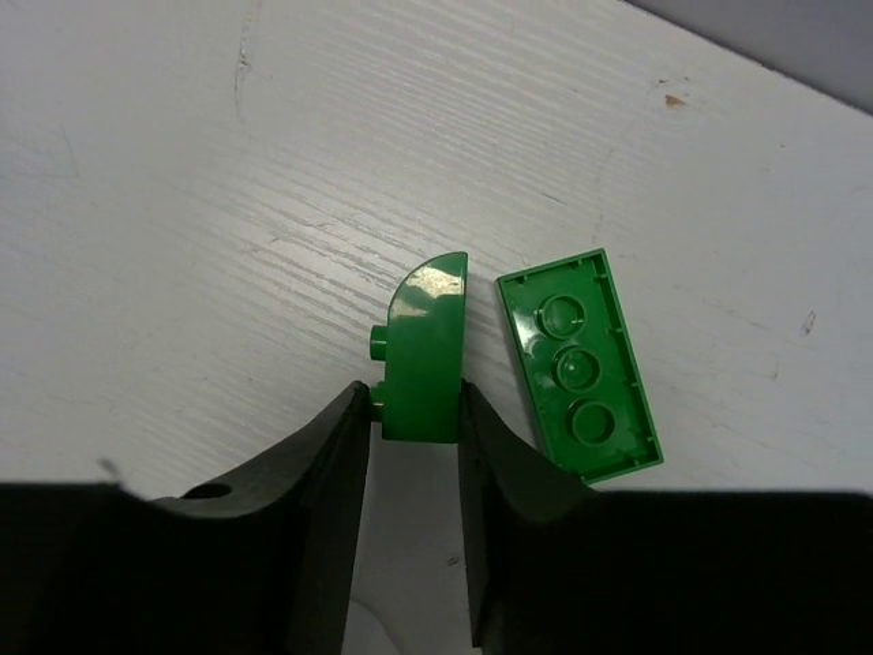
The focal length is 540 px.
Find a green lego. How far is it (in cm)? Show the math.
Location: (595, 426)
Opposite edges: (550, 264), (610, 477)
Size in pixels = √((610 − 550)² + (477 − 264)²) = 221 px
True size ≈ 6.4 cm
Distance from the camera = focal length × true size / size in pixels = 540 × 6.4 / 221 = 15.6 cm
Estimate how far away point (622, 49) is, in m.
0.16
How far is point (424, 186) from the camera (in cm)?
16.3
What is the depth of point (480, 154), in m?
0.16
